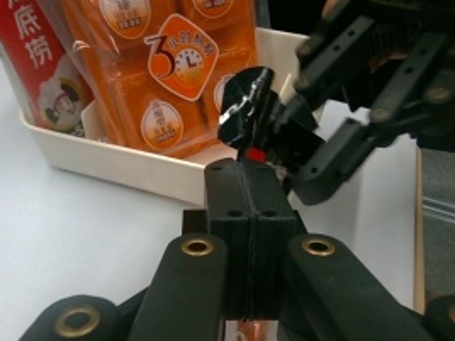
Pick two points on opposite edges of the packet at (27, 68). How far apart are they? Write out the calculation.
Actual span: about 4.4 cm
Edge pixels: (8, 78), (64, 50)
Span in the image = sqrt((64 - 8)^2 + (78 - 50)^2) = 63 px
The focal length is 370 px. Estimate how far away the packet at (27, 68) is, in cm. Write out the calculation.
Depth = focal length * actual span / span in the image = 370 * 4.4 / 63 = 25.8 cm
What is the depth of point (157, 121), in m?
0.269
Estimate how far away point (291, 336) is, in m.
0.078
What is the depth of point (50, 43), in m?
0.255
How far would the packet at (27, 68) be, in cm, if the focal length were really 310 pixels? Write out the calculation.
Depth = focal length * actual span / span in the image = 310 * 4.4 / 63 = 21.7 cm
